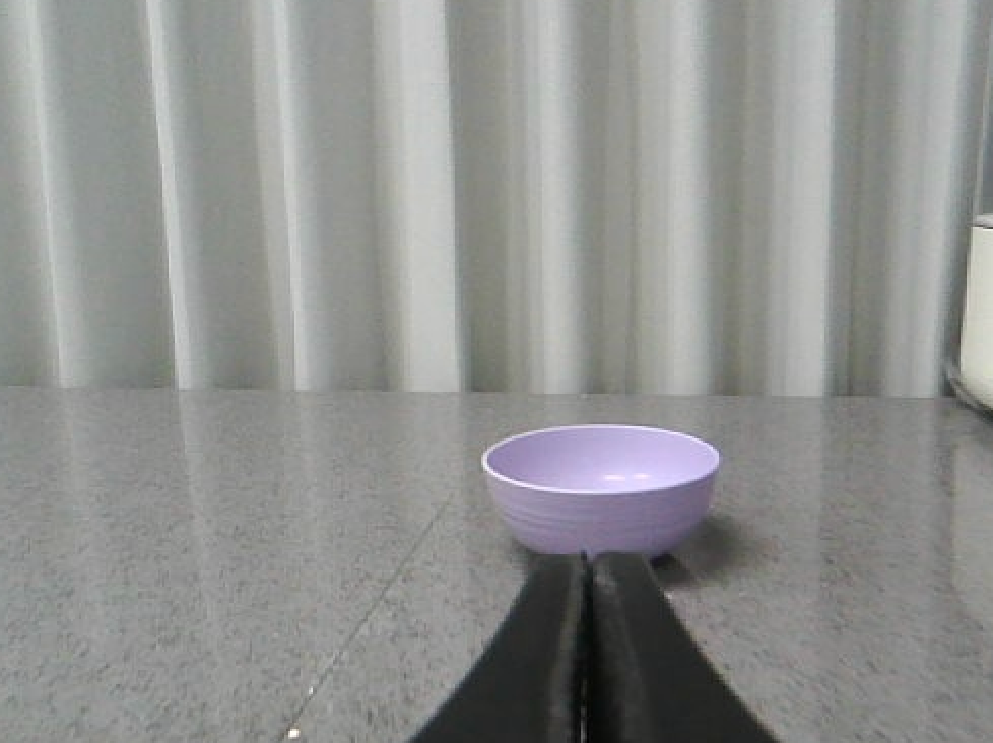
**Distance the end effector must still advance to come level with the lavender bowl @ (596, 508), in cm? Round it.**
34 centimeters

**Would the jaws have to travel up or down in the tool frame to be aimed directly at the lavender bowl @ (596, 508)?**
down

